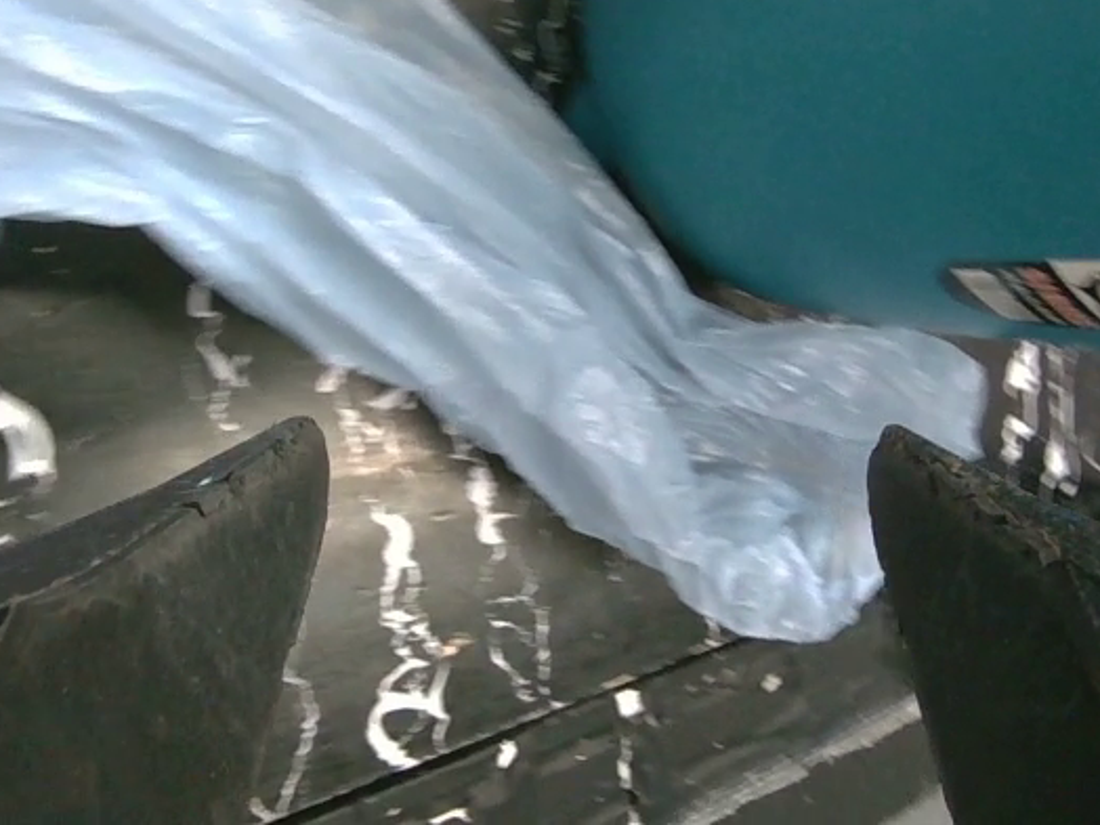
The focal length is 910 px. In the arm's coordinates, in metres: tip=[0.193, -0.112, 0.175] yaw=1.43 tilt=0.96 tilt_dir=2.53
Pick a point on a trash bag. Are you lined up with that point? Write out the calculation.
Trash bag: pixel (11, 59)
Where the gripper would land, going straight down: (366, 374)
Offset right in the image: about -0.081 m
Offset up in the image: about 0.070 m
Image right, in the arm's axes = (cos(yaw), sin(yaw)) = (cos(1.43), sin(1.43)) = (0.140, 0.990)
Image up, in the arm's axes = (-sin(yaw), cos(yaw)) = (-0.990, 0.140)
Move = offset right * image right + offset up * image up = -0.081 * (0.140, 0.990) + 0.070 * (-0.990, 0.140) = (-0.081, -0.070) m
Goal = tip + move = (0.193, -0.112) + (-0.081, -0.070) = (0.112, -0.182) m
Distance to move = sqrt((-0.081)^2 + (-0.070)^2) = 0.107 m
Lined up (within 0.02 m)? 0.107 >= 0.02, so no
